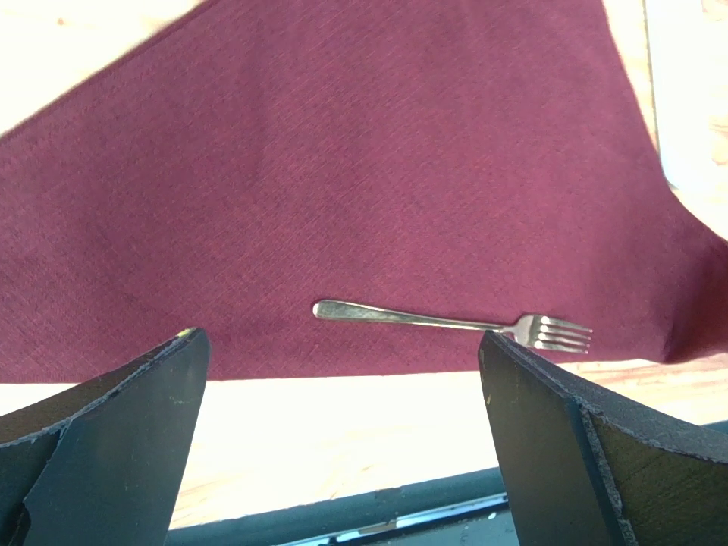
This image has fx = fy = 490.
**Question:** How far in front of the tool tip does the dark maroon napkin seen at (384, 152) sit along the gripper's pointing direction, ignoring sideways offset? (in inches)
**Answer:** 6.1 inches

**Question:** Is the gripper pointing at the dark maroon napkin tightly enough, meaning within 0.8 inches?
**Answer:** no

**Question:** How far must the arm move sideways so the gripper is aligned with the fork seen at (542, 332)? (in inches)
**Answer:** right: 5.7 inches

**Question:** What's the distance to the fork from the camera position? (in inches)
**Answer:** 14.2 inches

